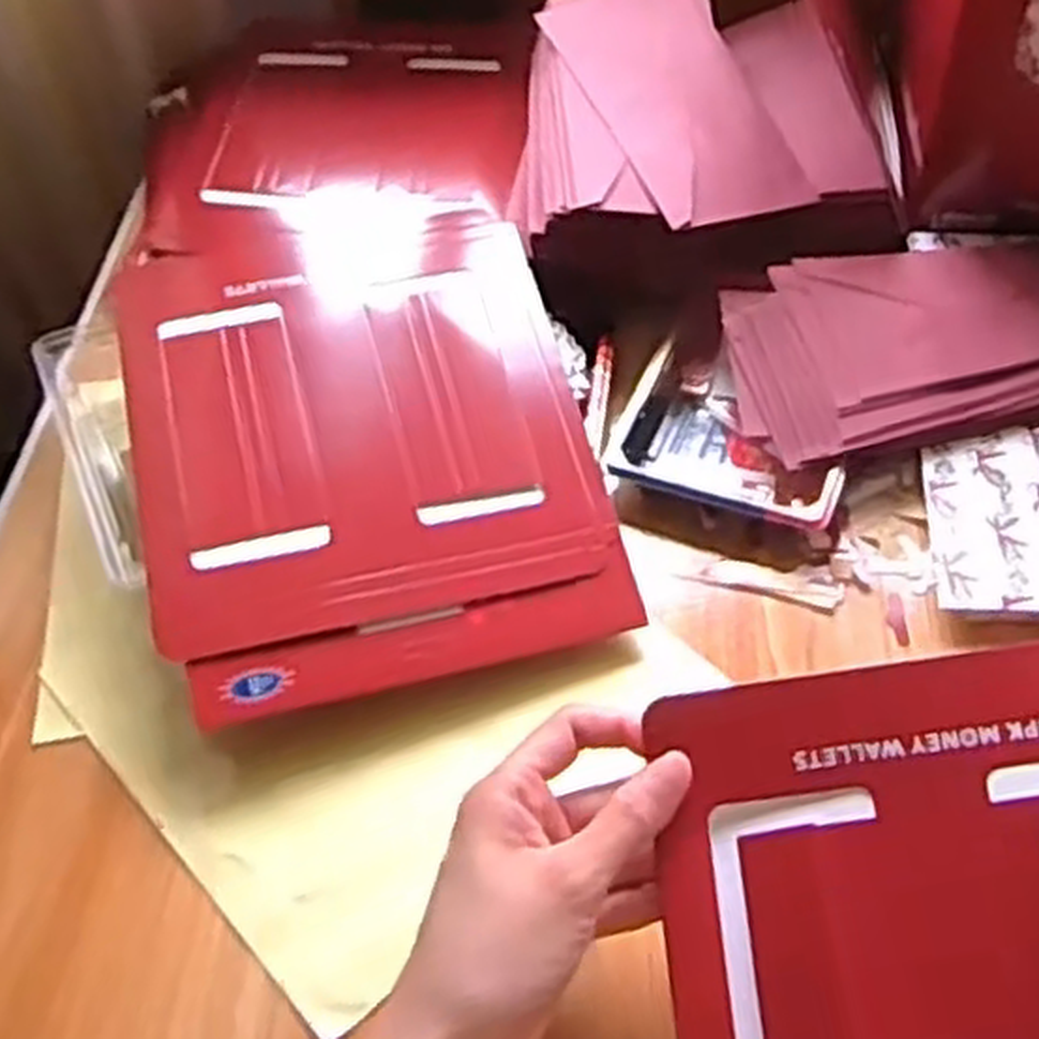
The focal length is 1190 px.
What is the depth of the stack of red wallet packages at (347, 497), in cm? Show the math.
Edge pixels: (286, 201), (398, 687)
Actual span ≈ 24.1 cm
Span in pixels = √((398 - 286)² + (687 - 201)²) = 499 px
Distance from the camera = focal length · actual span / span in pixels = 1190 · 24.1 / 499 = 57.5 cm
